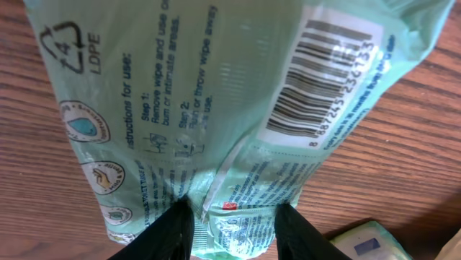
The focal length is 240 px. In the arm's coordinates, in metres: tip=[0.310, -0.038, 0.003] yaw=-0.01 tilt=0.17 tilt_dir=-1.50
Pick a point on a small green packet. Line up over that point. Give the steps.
Small green packet: at (217, 91)
Spot straight below the gripper: (228, 213)
Offset right in the picture ≈ -0.004 m
Offset up in the picture ≈ 0.059 m
Picture right, in the arm's axes = (cos(yaw), sin(yaw)) = (cos(-0.01), sin(-0.01)) = (1.000, -0.010)
Picture up, in the arm's axes = (-sin(yaw), cos(yaw)) = (0.010, 1.000)
Move = offset right × picture right + offset up × picture up = -0.004 × (1.000, -0.010) + 0.059 × (0.010, 1.000) = (-0.003, 0.059) m
Goal = tip + move = (0.310, -0.038) + (-0.003, 0.059) = (0.307, 0.021) m
Distance to move = √((-0.003)² + 0.059²) = 0.059 m
Lined up already (within 0.02 m)? 0.059 ≥ 0.02, so no
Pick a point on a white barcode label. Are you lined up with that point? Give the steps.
White barcode label: at (335, 49)
Spot straight below the gripper: (228, 213)
Offset right in the picture ≈ 0.021 m
Offset up in the picture ≈ 0.069 m
Picture right, in the arm's axes = (cos(yaw), sin(yaw)) = (cos(-0.01), sin(-0.01)) = (1.000, -0.010)
Picture up, in the arm's axes = (-sin(yaw), cos(yaw)) = (0.010, 1.000)
Move = offset right × picture right + offset up × picture up = 0.021 × (1.000, -0.010) + 0.069 × (0.010, 1.000) = (0.022, 0.069) m
Goal = tip + move = (0.310, -0.038) + (0.022, 0.069) = (0.332, 0.031) m
Distance to move = √(0.022² + 0.069²) = 0.072 m
Lined up (within 0.02 m)? 0.072 ≥ 0.02, so no
